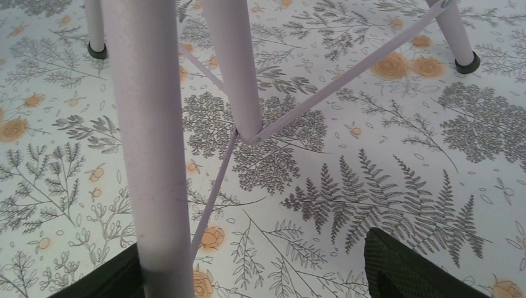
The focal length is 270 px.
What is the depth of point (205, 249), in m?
0.213
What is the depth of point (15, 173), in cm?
25.5
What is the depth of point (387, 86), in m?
0.274
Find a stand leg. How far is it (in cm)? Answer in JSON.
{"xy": [139, 20], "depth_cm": 5.4}
